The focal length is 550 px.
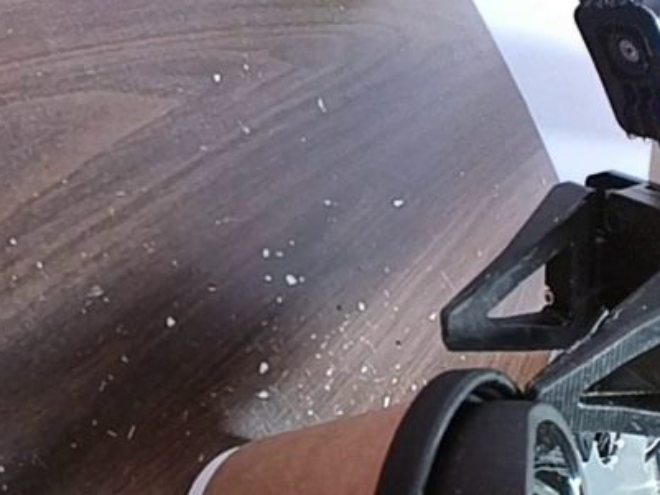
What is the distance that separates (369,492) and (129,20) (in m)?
0.189

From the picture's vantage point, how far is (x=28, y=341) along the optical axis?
0.444ft

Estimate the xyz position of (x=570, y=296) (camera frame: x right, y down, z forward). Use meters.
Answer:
(0.094, 0.017, 0.202)

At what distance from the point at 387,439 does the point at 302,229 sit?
5.11 inches

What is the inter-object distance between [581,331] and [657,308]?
0.248 feet

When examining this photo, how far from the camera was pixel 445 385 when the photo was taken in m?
0.121

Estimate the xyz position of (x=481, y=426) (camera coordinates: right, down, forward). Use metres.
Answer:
(0.033, 0.037, 0.111)

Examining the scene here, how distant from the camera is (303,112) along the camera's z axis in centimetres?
26.3

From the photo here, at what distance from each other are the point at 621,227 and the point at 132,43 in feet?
0.643

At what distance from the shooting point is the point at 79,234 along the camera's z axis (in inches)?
6.21

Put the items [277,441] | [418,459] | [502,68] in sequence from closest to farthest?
[418,459] → [277,441] → [502,68]

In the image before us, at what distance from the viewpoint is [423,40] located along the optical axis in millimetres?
412

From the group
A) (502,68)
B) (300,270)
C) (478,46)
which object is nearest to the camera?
(300,270)

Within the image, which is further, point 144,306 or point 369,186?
point 369,186

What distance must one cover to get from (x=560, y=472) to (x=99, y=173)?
0.161m

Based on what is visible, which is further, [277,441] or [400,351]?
[400,351]

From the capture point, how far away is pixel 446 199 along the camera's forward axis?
13.87 inches

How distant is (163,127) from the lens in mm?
195

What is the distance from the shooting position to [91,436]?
141mm

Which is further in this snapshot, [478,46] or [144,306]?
[478,46]

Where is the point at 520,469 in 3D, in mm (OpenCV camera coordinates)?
(38, 42, 98)

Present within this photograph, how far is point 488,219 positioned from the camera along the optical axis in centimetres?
39.7

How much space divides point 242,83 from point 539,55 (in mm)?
467
